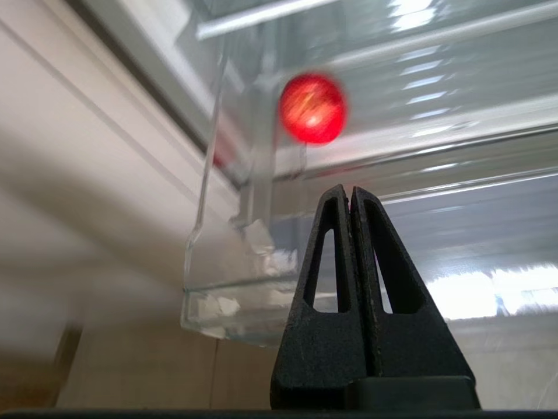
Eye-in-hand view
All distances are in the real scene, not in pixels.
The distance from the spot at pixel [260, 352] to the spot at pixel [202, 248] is 0.95m.
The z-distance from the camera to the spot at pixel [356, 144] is 0.45m.
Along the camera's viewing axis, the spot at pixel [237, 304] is 0.32m out.
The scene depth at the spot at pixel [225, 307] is 0.33m.
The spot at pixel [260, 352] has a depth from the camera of 1.19m.
